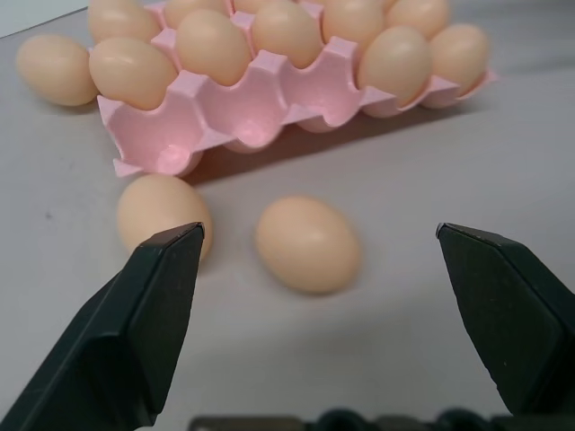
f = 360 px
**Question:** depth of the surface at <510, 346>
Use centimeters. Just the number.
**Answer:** 7.1

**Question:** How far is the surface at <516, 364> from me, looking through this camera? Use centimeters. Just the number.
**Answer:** 6.9

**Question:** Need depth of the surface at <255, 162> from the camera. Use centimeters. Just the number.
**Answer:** 20.3

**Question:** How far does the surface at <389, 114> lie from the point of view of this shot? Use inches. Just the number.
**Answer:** 8.2

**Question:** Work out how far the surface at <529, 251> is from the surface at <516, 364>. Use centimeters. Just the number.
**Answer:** 2.3

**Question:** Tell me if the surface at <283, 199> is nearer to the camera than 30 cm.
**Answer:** Yes

